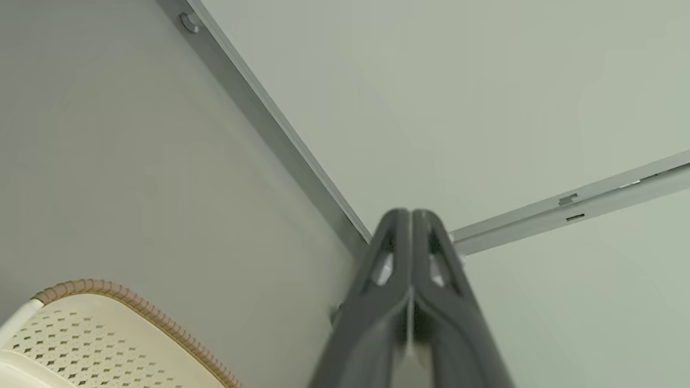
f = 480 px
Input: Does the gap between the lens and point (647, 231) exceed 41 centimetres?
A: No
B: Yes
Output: B
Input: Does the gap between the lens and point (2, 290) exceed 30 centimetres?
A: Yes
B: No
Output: A
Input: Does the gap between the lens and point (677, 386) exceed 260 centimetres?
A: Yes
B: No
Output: B
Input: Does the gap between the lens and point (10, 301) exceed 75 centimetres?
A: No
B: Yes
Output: A
